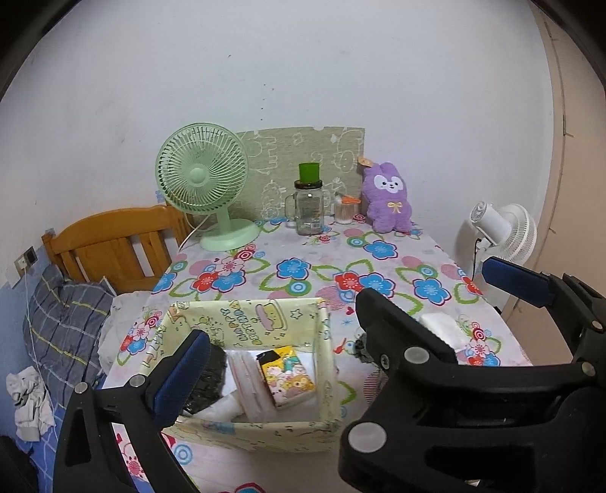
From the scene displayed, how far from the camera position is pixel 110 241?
0.674m

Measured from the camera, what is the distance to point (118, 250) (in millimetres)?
702

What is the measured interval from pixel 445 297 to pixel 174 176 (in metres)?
0.613

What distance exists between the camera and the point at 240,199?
697 millimetres

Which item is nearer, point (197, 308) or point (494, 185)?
point (197, 308)

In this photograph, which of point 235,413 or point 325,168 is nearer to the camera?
point 235,413

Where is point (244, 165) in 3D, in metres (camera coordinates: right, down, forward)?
(-0.132, -0.217, 0.463)

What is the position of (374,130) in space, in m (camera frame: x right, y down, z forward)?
(0.209, -0.412, 0.605)

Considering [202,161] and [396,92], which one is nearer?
[202,161]

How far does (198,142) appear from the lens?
396 millimetres

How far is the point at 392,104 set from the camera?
55.6 centimetres

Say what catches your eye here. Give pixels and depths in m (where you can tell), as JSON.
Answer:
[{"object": "clear packet", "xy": [248, 379]}, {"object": "cartoon tissue pack", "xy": [288, 369], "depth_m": 0.257}, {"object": "pale yellow cartoon-print fabric box", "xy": [242, 319], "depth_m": 0.275}]

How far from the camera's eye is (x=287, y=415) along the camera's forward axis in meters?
0.230

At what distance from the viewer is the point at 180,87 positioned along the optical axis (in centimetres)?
47.0

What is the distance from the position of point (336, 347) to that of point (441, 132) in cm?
75.8

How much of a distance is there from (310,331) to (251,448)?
16.0 centimetres

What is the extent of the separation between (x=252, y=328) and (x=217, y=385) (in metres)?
0.086

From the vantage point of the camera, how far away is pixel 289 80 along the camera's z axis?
0.508 metres
